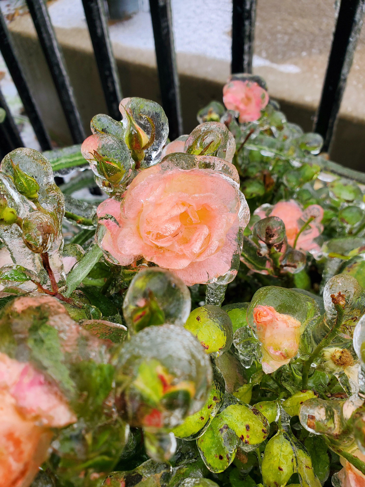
<question>check: width of the ice shell near x=168, y=379 < 5.9 centimeters?
1: No
2: Yes</question>
<answer>2</answer>
<question>Give your best guess for how wide the pink rose bud near x=276, y=337 is.
1: 10.0 centimeters
2: 2.0 centimeters
3: 5.8 centimeters
4: 3.4 centimeters</question>
<answer>2</answer>
<question>Estimate the ice-encased rose near x=179, y=219's real width, not how big it looks in the image.
1: 3.5 centimeters
2: 1.8 centimeters
3: 6.8 centimeters</question>
<answer>3</answer>
<question>How long is the pink rose bud near x=276, y=337 please?
1: 2.9 centimeters
2: 5.8 centimeters</question>
<answer>1</answer>
